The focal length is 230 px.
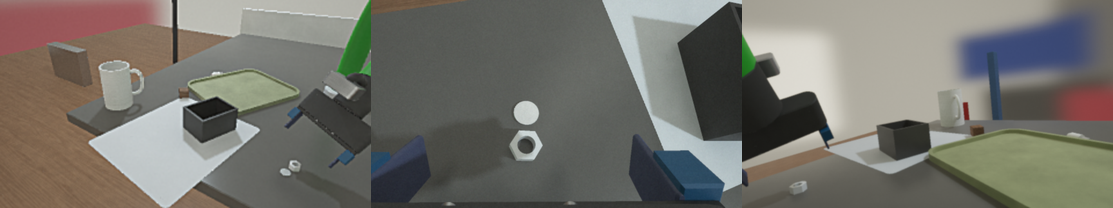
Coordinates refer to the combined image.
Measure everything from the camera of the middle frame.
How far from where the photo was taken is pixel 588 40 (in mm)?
213

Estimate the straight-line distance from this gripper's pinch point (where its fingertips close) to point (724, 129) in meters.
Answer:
0.168

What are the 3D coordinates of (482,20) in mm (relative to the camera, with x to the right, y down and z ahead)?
(-62, -71, 192)

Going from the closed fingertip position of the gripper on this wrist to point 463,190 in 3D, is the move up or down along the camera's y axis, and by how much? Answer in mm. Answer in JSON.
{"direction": "down", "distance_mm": 30}

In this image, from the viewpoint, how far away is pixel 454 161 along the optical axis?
150mm

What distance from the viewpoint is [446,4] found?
0.189 meters

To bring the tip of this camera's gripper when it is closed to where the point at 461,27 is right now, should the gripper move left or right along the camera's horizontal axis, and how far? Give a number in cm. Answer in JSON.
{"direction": "left", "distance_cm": 6.3}

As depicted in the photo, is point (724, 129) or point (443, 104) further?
point (724, 129)

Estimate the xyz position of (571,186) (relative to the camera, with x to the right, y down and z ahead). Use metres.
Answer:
(0.011, 0.059, 0.164)

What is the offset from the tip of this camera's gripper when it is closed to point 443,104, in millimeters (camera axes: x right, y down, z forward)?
(-66, -25, 48)

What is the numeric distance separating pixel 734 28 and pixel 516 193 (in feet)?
0.686

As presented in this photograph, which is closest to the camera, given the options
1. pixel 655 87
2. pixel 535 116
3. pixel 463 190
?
pixel 463 190

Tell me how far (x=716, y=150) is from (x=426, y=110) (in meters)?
0.241

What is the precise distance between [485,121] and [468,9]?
98 millimetres

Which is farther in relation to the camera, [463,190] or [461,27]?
[461,27]

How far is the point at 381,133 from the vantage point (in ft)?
0.476

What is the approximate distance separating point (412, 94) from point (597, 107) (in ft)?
0.452

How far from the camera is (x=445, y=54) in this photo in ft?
0.570

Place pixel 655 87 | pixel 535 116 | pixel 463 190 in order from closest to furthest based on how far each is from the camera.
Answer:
pixel 463 190 → pixel 535 116 → pixel 655 87

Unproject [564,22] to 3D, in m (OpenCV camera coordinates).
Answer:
(0.008, -0.076, 0.213)

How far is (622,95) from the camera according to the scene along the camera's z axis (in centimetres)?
20.1

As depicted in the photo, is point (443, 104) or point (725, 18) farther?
point (725, 18)

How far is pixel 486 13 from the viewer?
0.640 feet

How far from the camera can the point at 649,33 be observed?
236mm

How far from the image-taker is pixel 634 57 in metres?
0.219

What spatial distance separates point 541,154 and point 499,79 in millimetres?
66

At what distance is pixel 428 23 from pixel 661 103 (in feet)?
0.679
